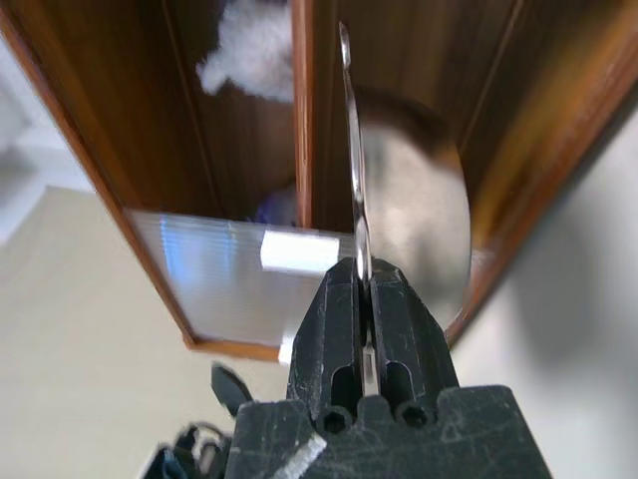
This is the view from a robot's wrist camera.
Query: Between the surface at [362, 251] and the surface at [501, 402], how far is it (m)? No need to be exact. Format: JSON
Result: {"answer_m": 0.05}
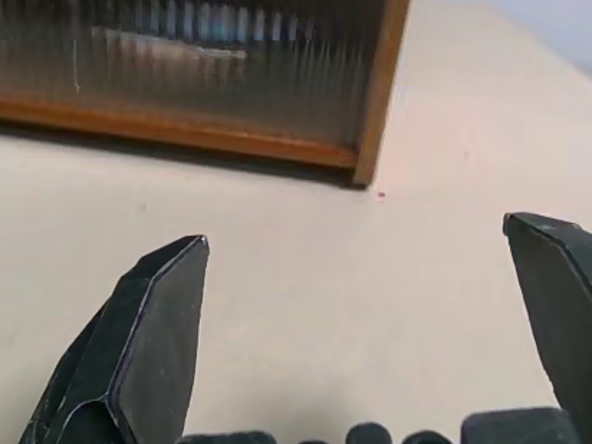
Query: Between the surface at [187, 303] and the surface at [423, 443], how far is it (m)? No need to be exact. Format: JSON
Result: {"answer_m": 0.05}
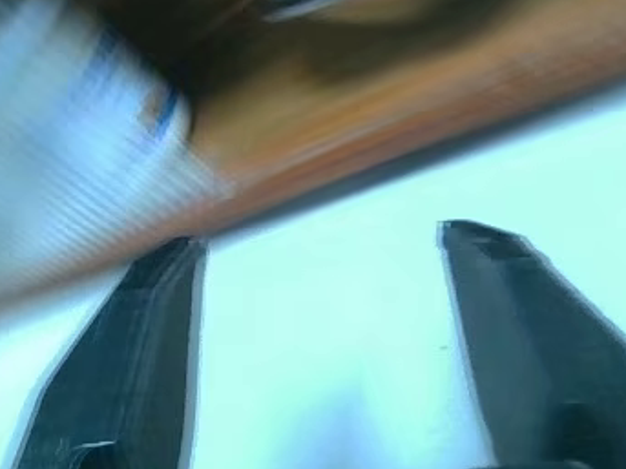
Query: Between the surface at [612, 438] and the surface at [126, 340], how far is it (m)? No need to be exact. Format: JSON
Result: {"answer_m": 0.05}
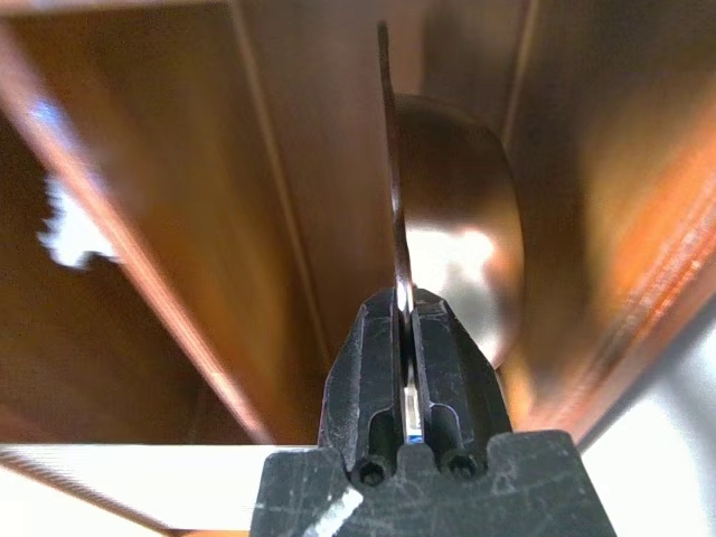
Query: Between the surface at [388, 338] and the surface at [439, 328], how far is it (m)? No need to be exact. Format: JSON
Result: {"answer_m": 0.01}
